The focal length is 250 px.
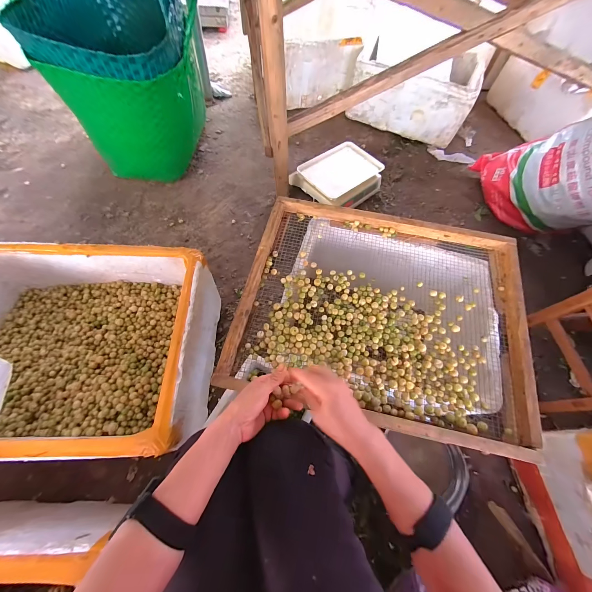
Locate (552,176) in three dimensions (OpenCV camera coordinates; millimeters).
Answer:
(868, -404, 862)

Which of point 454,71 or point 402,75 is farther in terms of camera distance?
point 454,71

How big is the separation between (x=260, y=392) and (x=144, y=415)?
340 mm

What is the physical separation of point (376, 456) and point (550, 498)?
627mm

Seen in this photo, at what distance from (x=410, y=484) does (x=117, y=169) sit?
1394mm

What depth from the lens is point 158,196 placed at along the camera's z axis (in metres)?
1.053

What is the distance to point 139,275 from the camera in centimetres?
68.4

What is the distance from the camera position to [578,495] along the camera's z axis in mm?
537

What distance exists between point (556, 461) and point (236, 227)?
1.147 meters

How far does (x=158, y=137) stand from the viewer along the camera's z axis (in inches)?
37.14

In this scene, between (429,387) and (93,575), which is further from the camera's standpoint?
(429,387)

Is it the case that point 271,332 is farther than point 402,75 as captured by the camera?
No

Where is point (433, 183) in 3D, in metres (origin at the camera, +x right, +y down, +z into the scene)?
(0.637, -0.524, 1.184)

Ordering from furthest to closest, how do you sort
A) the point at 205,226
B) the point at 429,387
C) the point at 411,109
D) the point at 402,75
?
the point at 411,109, the point at 205,226, the point at 402,75, the point at 429,387

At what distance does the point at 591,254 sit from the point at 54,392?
1.803 meters

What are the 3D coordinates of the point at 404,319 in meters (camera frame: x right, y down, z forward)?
(0.233, 0.051, 0.548)

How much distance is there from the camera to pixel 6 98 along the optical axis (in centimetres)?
116.8

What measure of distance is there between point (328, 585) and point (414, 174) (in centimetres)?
139.4

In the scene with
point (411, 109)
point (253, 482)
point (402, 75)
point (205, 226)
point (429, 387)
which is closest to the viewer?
point (253, 482)

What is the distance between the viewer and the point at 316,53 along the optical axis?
3.760ft

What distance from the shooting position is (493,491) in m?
0.700

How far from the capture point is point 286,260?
0.617 metres

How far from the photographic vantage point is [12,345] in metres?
0.628
